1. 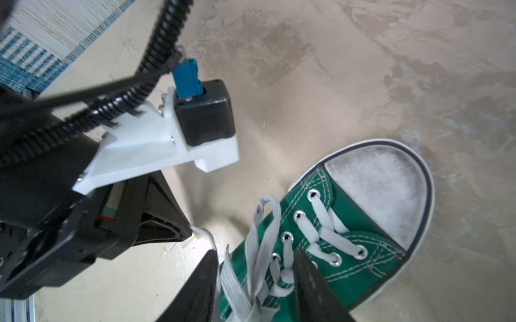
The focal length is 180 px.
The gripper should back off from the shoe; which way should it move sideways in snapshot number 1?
Left.

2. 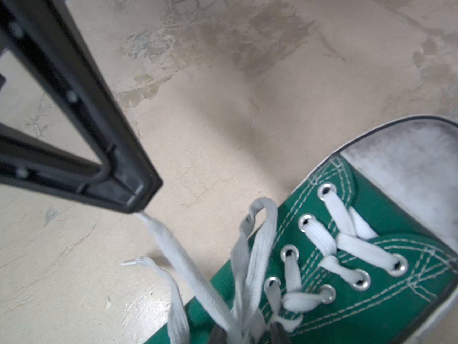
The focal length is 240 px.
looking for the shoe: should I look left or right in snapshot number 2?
Right.

